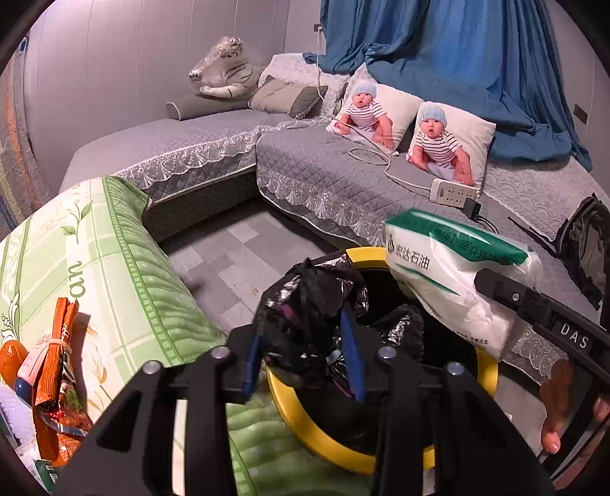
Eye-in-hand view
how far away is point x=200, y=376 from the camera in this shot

62 mm

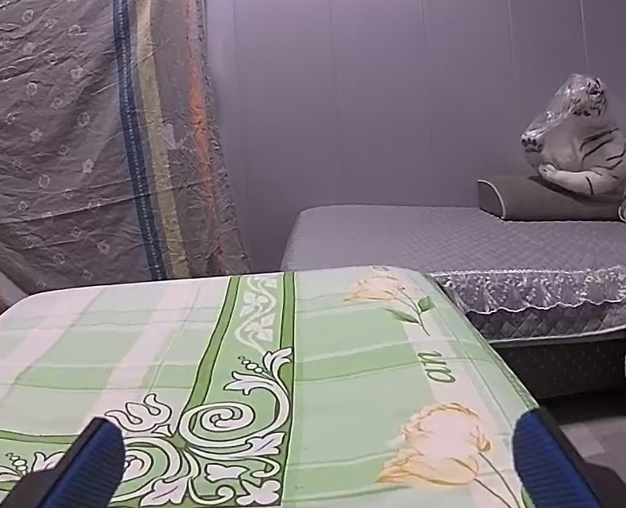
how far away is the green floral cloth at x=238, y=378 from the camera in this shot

468 mm

